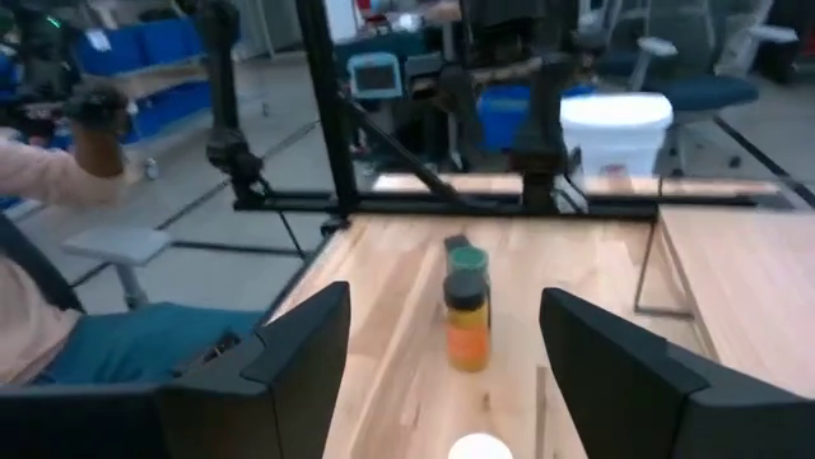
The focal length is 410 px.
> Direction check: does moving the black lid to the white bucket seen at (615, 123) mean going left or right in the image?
Right
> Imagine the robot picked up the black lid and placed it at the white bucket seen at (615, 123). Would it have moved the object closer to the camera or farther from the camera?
Farther
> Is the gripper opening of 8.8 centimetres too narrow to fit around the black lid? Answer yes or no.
No
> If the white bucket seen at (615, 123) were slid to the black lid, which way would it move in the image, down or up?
Down
